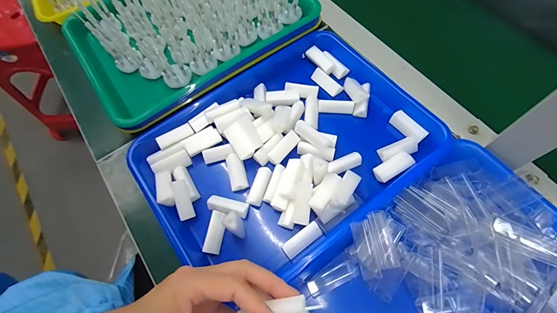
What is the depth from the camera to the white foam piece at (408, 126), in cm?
37.2
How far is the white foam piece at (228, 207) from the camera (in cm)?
34.1
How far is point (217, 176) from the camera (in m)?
0.342
